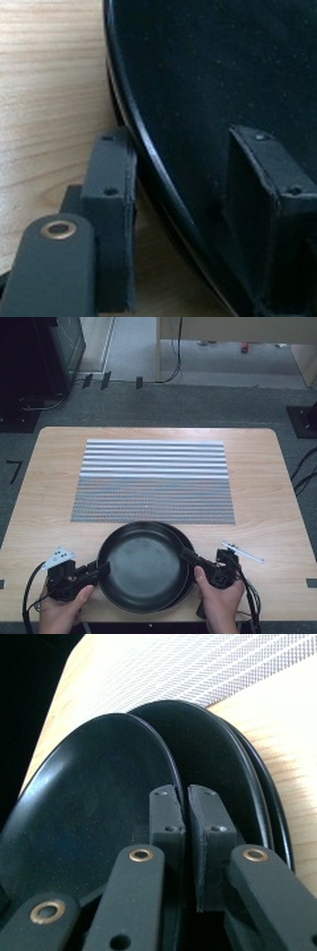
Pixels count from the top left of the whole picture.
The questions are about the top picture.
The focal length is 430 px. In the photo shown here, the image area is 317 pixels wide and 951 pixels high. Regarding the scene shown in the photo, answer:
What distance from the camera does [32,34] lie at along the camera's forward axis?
0.165 metres

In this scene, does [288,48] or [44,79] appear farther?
[288,48]

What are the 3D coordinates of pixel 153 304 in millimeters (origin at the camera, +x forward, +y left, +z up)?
(141, 2, -48)

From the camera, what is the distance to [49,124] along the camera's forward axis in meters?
0.152

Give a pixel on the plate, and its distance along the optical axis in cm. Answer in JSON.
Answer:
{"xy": [276, 30], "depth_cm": 20.3}

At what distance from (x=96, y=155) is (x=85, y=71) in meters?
0.090

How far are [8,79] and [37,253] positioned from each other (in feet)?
0.337

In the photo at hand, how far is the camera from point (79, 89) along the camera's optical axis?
165 millimetres

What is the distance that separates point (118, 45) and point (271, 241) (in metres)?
0.057

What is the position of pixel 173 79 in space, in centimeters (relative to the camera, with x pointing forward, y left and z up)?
(15.1, -0.5, 2.8)

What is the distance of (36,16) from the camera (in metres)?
0.170

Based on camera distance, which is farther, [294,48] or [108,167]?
[294,48]

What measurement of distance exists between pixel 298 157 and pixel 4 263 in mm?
121

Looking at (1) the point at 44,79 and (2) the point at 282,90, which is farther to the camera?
(2) the point at 282,90

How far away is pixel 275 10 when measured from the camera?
0.206 metres

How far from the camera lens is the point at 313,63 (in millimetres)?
208

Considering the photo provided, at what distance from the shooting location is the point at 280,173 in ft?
0.270

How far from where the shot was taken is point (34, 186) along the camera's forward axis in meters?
0.138
